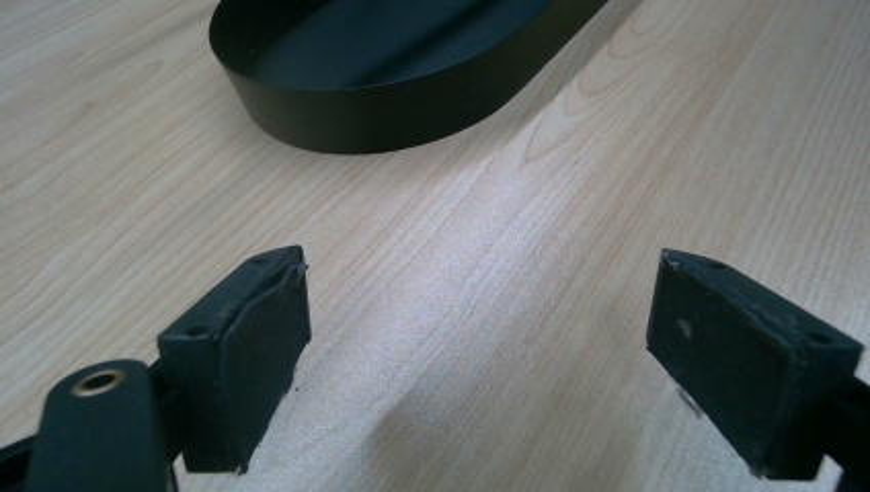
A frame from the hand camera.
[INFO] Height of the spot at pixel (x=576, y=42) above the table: 0.000 m
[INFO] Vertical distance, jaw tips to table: 0.026 m
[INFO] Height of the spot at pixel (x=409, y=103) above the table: 0.019 m
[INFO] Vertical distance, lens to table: 0.123 m
